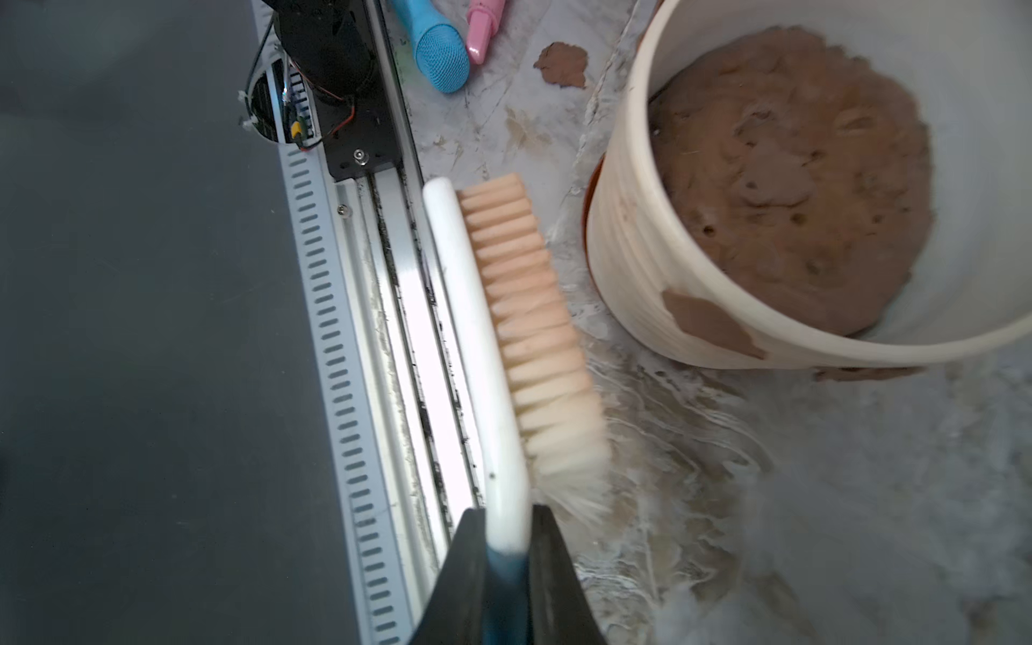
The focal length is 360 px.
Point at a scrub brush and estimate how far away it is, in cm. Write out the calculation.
Pixel: (539, 417)
Opposite edges: (473, 411), (598, 395)
Span in pixels = sqrt((598 - 473)^2 + (411 - 395)^2) = 126 px
Actual span ≈ 3.1 cm
Distance = focal length * actual span / span in pixels = 360 * 3.1 / 126 = 8.9 cm
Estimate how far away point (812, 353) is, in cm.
14.7
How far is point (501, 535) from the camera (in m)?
0.075
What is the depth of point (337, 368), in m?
0.325
